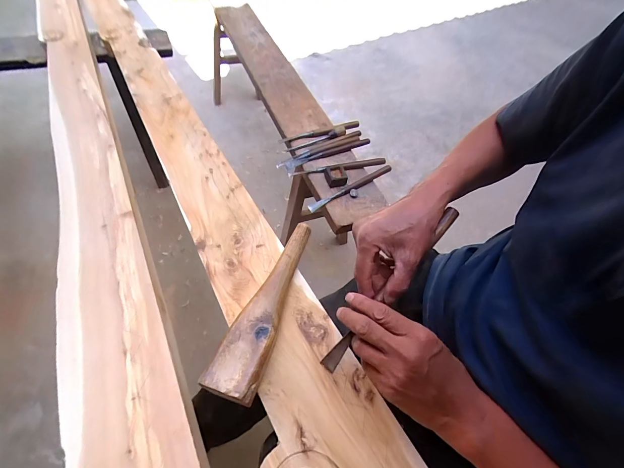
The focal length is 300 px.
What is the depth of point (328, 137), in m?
0.826
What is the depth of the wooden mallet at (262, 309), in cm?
43.2
